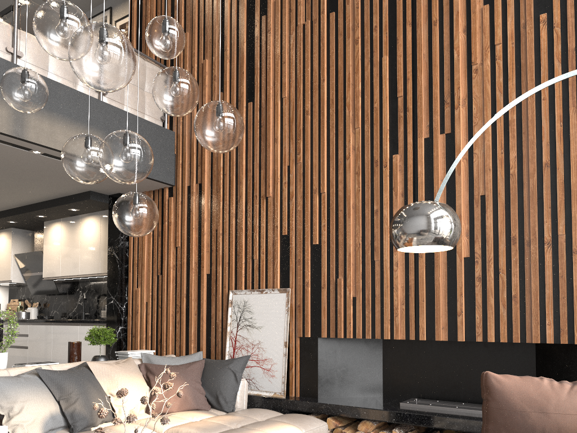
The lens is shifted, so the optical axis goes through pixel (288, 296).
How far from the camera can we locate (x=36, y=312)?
7.67 metres

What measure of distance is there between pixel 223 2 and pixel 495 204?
3634 millimetres

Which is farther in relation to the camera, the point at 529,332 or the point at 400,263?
the point at 400,263

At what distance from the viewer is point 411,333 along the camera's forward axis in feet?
12.9

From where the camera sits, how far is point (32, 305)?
764 centimetres

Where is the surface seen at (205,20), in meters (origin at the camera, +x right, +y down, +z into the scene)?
(-0.89, -2.98, 5.31)

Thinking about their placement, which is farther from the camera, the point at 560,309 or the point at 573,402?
the point at 560,309

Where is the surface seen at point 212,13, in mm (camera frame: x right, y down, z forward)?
(-818, -3038, 5287)

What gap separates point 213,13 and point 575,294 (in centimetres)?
452

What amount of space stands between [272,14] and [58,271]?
170 inches

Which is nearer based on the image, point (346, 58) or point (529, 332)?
point (529, 332)

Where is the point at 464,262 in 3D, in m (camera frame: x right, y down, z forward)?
(1.34, -0.26, 3.74)

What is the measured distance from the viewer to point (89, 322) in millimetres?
6052

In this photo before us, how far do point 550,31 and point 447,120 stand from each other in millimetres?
867

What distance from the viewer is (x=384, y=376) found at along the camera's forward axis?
14.9 ft

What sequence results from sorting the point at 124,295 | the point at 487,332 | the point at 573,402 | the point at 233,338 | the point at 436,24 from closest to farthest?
the point at 573,402 → the point at 487,332 → the point at 436,24 → the point at 233,338 → the point at 124,295

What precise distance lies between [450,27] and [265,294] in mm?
2691

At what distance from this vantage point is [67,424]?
3.48m

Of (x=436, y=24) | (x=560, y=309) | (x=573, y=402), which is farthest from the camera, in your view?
(x=436, y=24)

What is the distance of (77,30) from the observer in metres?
1.74

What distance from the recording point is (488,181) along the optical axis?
3641mm

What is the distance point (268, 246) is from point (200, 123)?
2503 millimetres

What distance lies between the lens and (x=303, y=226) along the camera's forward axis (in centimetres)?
455
